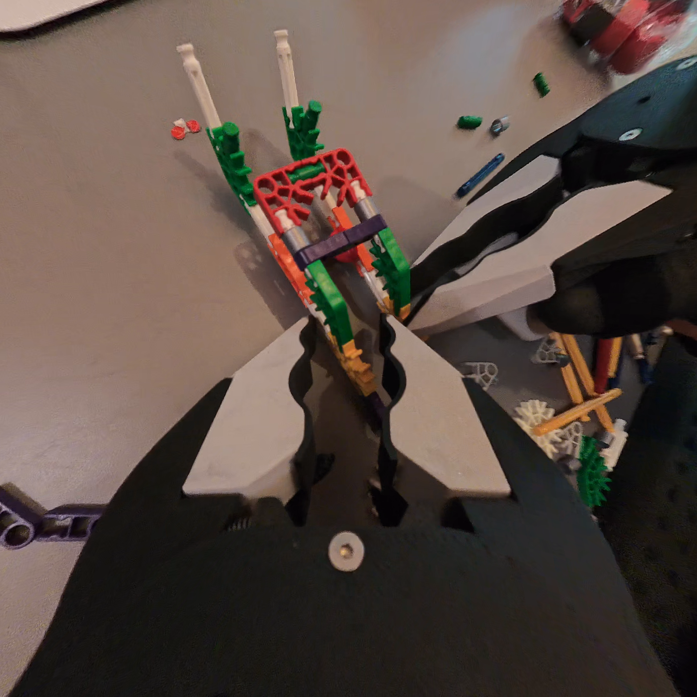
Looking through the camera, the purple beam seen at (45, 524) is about 10.9 cm away.
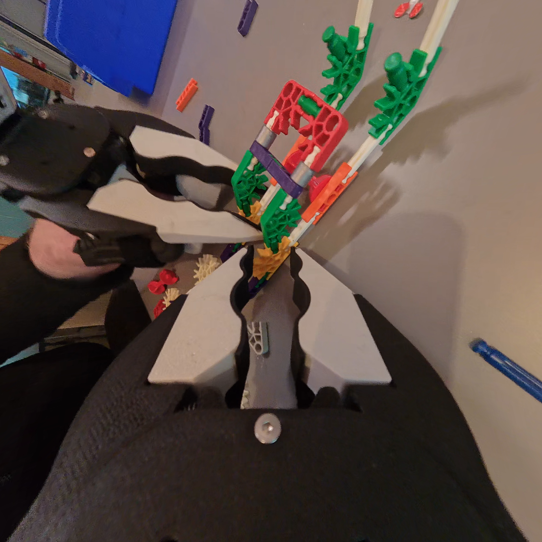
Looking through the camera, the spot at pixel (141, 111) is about 35.7 cm away.
